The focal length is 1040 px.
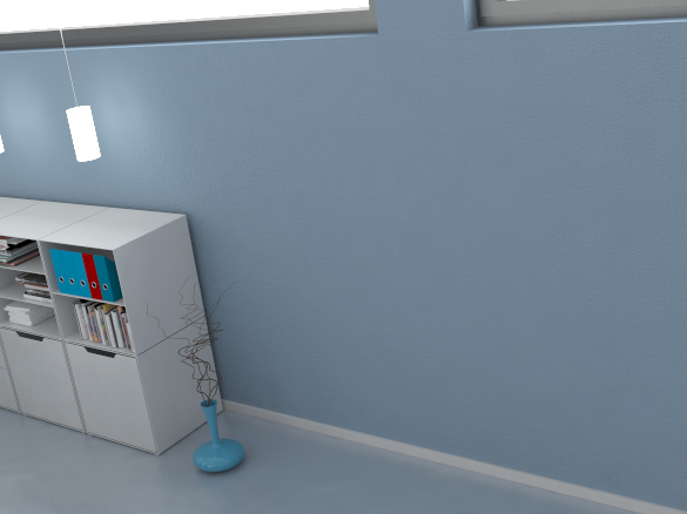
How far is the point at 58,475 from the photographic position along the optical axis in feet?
17.2

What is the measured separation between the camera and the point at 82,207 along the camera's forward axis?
18.7 feet

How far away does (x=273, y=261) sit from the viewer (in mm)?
5121

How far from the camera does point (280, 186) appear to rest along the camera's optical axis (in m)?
4.92

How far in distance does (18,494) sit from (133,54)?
229 cm

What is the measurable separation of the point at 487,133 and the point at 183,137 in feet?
5.50

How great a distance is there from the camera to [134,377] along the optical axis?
5187 mm

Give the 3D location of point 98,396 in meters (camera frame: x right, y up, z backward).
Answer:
(-1.30, -0.74, -5.43)

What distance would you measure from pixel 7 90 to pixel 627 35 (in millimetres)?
3571

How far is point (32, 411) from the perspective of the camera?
5.87 m

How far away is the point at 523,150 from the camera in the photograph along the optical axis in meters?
4.14

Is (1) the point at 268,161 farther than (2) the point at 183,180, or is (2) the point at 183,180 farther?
(2) the point at 183,180

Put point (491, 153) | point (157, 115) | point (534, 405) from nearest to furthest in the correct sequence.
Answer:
point (491, 153), point (534, 405), point (157, 115)

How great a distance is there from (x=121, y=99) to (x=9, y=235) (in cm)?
93

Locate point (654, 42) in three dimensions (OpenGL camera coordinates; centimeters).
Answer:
(106, 73, -371)

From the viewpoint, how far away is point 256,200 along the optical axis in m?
5.04

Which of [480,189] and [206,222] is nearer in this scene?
[480,189]

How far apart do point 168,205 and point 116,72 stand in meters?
0.73

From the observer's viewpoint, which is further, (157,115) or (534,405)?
(157,115)

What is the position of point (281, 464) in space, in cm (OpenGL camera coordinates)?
(-31, -102, -510)

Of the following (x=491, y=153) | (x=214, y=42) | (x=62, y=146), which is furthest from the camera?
(x=62, y=146)

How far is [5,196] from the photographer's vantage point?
20.4 ft

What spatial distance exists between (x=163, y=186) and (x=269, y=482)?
1625 millimetres
